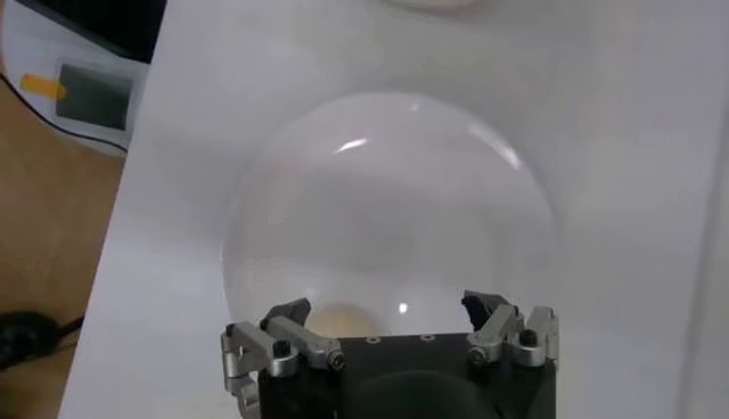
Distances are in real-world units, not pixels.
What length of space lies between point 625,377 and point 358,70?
1.396 ft

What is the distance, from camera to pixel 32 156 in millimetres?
1043

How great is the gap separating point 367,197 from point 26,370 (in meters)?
1.26

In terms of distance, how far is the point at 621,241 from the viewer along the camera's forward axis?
397mm

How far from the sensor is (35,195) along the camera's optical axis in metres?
1.04

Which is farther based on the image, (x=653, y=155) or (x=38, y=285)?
(x=38, y=285)

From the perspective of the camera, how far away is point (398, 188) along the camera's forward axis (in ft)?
1.21

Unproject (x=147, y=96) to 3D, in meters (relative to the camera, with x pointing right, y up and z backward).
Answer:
(-0.215, 0.118, -0.364)

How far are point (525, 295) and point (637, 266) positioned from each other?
0.438 feet

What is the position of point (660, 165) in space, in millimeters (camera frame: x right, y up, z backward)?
(317, 55, -403)

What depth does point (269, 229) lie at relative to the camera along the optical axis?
35.5cm

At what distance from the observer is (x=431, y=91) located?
38.7cm

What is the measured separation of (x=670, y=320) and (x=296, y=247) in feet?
1.32

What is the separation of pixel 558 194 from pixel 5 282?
4.552ft

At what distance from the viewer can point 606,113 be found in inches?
15.80

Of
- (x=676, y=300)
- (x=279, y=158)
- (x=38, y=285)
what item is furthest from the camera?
(x=38, y=285)

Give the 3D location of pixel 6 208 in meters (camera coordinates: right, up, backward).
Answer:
(-1.010, 0.022, -1.039)

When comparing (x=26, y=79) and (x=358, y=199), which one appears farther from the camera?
(x=26, y=79)

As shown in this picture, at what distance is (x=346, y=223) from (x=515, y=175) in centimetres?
17.4

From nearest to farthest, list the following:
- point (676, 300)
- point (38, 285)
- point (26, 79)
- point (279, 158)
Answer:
point (279, 158) < point (676, 300) < point (26, 79) < point (38, 285)

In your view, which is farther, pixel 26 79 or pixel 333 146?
pixel 26 79

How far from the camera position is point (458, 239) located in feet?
1.23

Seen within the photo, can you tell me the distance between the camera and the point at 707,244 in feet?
1.32
